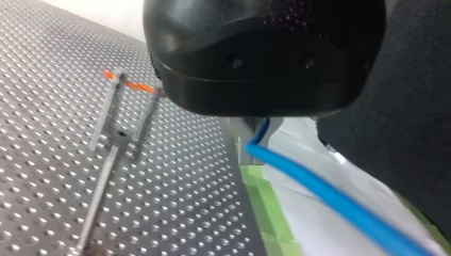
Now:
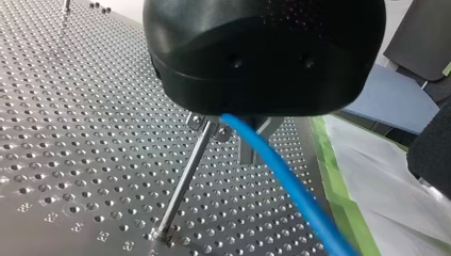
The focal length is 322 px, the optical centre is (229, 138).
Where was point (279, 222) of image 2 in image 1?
[200, 215]
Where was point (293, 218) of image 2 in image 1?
[213, 208]
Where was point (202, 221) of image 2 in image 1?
[123, 229]
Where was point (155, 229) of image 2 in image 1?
[75, 249]
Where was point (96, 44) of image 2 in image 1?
out of view
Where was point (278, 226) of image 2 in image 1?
[199, 219]
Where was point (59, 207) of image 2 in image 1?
out of view
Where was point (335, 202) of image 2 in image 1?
[251, 184]
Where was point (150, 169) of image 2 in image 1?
[63, 181]
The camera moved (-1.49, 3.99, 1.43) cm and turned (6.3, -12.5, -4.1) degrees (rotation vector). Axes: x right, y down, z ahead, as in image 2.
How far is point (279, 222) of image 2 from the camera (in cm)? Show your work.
Same point in image 1: (200, 215)
Lens distortion: small
With the camera's turn undone = (200, 215) rotated by (-6.3, 12.5, 4.1) degrees = (264, 254)
Shift in y = 254 − 222 = 32 px
Pixels from centre = 254 − 138 = 116 px
Depth = (focal length × move down − pixels from centre × move ahead) / shift = (322 × 3.99 − 116 × 1.43) / 32 = (1284.78 − 165.88) / 32 = 1118.9 / 32 = 35.0 cm
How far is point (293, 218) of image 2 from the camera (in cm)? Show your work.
Same point in image 1: (213, 208)
Lens distortion: small
With the camera's turn undone = (213, 208) rotated by (-6.3, 12.5, 4.1) degrees = (278, 248)
Shift in y = 248 − 218 = 30 px
Pixels from centre = 248 − 138 = 110 px
Depth = (focal length × move down − pixels from centre × move ahead) / shift = (322 × 3.99 − 110 × 1.43) / 30 = (1284.78 − 157.3) / 30 = 1127.48 / 30 = 37.6 cm
